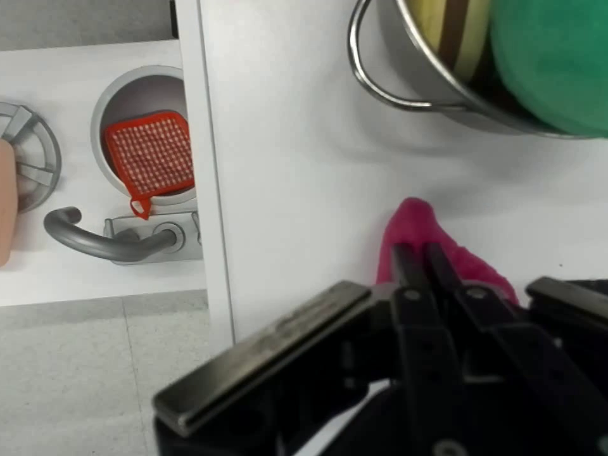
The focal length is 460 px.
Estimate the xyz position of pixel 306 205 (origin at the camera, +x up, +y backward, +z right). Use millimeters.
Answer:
(10, -199, 1)

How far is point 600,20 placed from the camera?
10.0cm

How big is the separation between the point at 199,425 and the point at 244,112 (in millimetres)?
139

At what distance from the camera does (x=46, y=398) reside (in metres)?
1.076

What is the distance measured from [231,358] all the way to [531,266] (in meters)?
0.152

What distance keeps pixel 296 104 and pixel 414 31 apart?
0.234ft

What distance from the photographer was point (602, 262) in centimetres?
19.7

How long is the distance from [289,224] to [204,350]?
91.1 centimetres

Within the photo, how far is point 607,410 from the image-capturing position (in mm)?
73

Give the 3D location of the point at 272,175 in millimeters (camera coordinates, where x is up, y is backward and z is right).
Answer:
(22, -198, -13)

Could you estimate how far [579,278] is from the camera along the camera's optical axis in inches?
7.82

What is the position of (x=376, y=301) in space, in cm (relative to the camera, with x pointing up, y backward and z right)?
(-2.1, -13.1, 2.1)

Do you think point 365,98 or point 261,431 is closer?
point 261,431

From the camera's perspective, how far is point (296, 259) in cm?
20.1

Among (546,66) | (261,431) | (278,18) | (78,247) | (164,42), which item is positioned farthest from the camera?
(164,42)

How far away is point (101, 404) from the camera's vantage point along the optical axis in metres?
1.071

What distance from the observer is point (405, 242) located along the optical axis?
0.167m

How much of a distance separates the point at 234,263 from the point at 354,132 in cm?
7.6

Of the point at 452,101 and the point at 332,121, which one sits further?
the point at 332,121

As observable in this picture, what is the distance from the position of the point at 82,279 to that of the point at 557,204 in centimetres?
54.7

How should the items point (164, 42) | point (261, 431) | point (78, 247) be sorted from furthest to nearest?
point (164, 42) > point (78, 247) > point (261, 431)

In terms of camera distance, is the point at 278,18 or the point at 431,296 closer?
the point at 431,296

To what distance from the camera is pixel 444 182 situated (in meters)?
0.196
